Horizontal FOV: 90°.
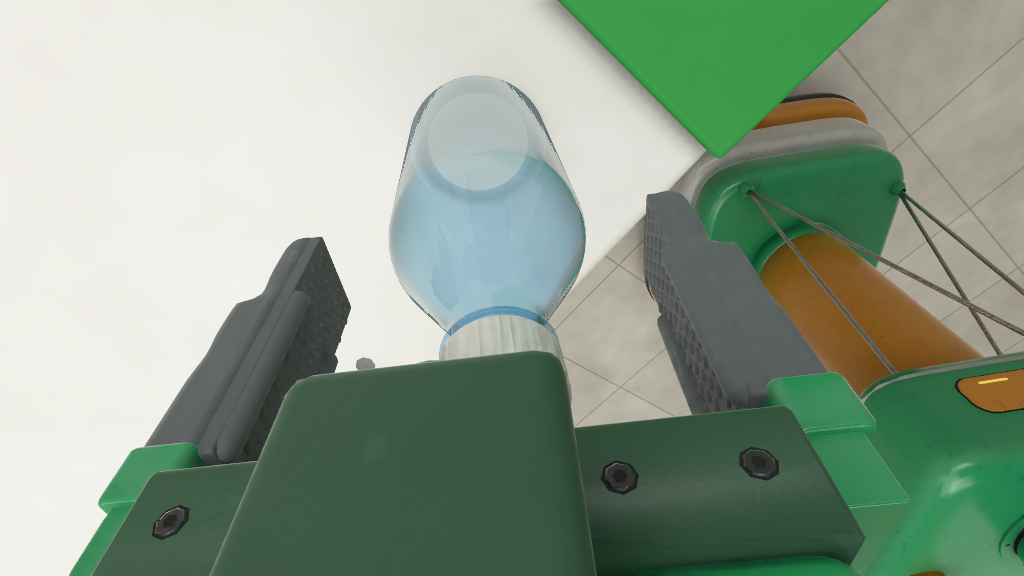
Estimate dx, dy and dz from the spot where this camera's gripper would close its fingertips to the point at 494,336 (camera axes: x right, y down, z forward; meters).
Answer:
(0.003, 0.022, -0.040)

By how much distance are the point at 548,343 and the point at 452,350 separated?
0.90 inches

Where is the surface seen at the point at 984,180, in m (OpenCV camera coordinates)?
(1.202, -0.273, 1.304)

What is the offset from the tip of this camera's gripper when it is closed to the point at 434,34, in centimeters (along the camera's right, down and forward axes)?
(-2.8, -10.6, 7.8)

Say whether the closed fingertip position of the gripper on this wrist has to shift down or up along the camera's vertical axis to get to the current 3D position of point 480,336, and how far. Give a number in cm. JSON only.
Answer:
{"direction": "down", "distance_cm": 2.2}

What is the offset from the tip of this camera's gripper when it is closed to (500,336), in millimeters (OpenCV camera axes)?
(4, 22, -41)

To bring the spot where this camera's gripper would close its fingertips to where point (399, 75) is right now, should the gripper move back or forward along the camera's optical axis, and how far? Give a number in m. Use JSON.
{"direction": "forward", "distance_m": 0.086}

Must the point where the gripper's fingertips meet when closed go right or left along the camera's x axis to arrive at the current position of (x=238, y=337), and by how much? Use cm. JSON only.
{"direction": "left", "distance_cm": 5.5}

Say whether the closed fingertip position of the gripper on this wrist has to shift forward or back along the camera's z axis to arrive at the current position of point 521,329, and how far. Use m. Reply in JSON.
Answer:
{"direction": "back", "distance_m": 0.038}

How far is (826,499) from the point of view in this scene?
0.061 metres

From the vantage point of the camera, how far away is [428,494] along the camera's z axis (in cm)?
4.4

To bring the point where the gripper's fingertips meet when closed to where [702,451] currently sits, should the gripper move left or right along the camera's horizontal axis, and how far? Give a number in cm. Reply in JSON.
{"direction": "right", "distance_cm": 3.2}

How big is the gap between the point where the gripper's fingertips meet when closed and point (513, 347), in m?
0.050

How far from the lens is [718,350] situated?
0.316 feet

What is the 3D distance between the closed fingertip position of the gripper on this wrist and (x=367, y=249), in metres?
0.159

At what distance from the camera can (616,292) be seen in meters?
1.406

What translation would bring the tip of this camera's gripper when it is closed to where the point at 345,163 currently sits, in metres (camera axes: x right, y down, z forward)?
(-0.079, -0.054, 0.109)

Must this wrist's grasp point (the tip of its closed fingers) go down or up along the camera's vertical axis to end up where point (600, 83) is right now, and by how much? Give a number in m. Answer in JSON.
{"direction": "up", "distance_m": 0.091}
